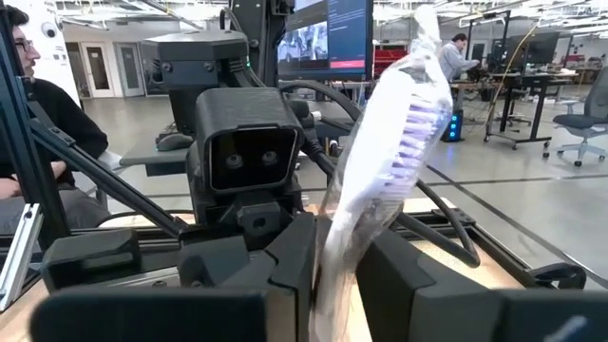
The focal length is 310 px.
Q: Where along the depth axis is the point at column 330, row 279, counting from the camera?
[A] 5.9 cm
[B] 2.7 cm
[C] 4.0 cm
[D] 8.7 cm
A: [D] 8.7 cm
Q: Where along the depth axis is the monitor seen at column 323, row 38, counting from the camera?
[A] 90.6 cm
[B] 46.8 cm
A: [A] 90.6 cm
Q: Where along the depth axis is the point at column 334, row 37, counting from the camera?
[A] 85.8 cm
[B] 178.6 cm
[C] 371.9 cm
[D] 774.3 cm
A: [A] 85.8 cm
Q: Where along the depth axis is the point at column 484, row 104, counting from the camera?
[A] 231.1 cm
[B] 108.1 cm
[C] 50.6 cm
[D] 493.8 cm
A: [D] 493.8 cm
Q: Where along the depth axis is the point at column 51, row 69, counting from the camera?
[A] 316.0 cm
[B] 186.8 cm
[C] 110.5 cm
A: [A] 316.0 cm
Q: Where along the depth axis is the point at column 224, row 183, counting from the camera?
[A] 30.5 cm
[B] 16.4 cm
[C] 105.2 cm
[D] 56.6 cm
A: [B] 16.4 cm
